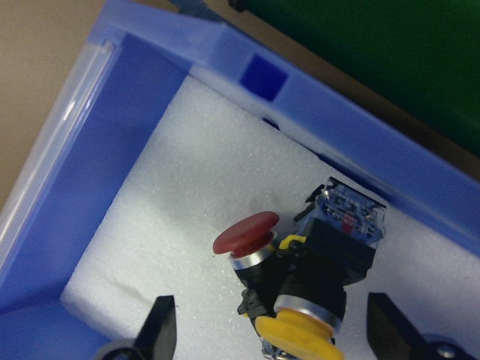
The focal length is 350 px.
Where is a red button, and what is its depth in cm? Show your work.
Location: (249, 235)
Endpoints: (214, 253), (278, 221)
Span in the image = sqrt((278 - 214)**2 + (253 - 221)**2) = 72 px
Physical span ~ 3.6 cm
Distance = focal length * physical span / span in the image = 350 * 3.6 / 72 = 17.5 cm
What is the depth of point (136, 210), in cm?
21.1
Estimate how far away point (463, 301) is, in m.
0.189
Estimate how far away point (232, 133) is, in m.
0.198
